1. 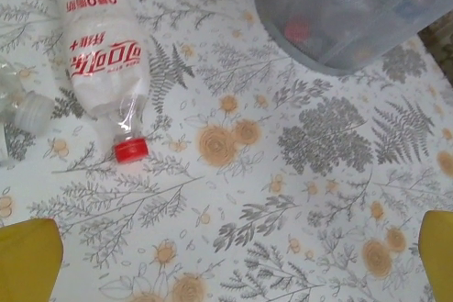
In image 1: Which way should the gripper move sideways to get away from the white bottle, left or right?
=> right
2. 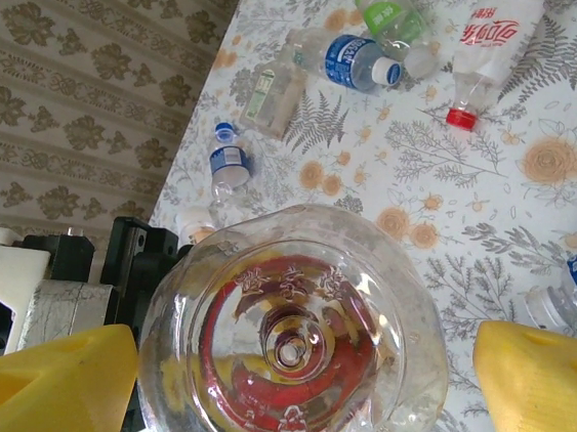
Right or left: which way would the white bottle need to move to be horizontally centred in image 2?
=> left
